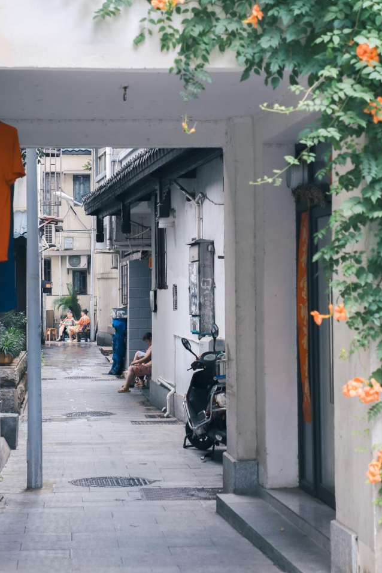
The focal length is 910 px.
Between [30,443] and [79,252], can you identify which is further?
[79,252]

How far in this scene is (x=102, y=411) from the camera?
16991 mm

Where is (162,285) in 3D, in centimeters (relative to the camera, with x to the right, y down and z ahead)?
(-54, -2, 1720)

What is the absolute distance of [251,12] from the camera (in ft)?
18.5

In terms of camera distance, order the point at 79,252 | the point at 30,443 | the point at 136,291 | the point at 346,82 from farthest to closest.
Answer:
the point at 79,252 → the point at 136,291 → the point at 30,443 → the point at 346,82

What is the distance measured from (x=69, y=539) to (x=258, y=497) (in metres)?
1.85

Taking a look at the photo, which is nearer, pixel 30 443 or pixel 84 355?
pixel 30 443

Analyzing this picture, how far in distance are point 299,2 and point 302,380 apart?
3.72 metres

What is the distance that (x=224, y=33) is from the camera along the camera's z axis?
5.68 m

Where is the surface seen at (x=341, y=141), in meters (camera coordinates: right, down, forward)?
(0.89, -0.86, 5.34)

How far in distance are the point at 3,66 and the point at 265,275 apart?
341 centimetres

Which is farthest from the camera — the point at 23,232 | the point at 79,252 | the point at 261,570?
the point at 79,252

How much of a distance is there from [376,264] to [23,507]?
4844mm

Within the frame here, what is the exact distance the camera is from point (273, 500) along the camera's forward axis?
8.01 m

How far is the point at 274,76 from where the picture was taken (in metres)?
5.80

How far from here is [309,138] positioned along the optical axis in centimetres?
530

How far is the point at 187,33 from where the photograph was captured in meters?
5.68

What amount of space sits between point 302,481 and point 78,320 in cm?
3576

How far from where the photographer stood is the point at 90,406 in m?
17.6

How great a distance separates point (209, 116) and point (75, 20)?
2.76 m

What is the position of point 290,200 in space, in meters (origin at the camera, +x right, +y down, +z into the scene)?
(0.91, -0.78, 8.32)

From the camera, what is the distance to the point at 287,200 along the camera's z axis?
328 inches

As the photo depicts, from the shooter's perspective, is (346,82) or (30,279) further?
(30,279)
